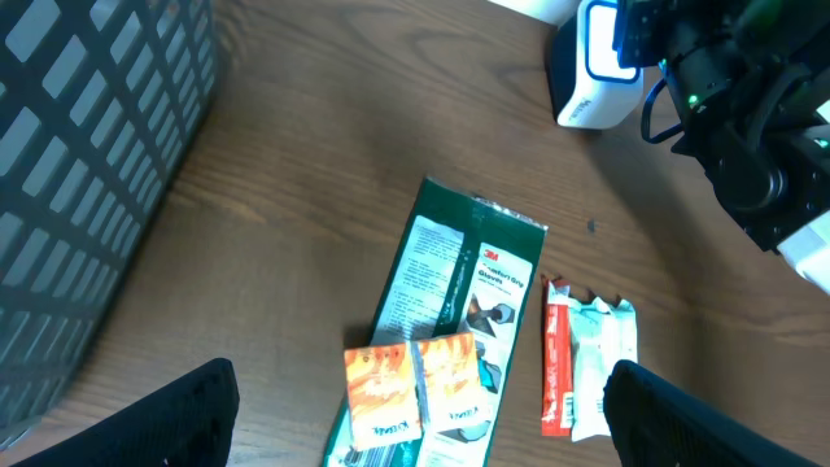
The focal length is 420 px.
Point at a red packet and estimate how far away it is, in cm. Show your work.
Pixel: (558, 404)
Edges: (557, 280), (557, 435)
Size in pixels = 435 - 280 = 155 px
Physical size ≈ 14.7 cm
Depth = focal length * physical size / size in pixels = 420 * 14.7 / 155 = 39.8 cm
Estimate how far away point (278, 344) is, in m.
0.357
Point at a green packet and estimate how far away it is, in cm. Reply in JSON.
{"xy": [459, 280], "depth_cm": 40.6}
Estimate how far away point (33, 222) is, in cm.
19.3
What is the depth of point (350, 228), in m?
0.401
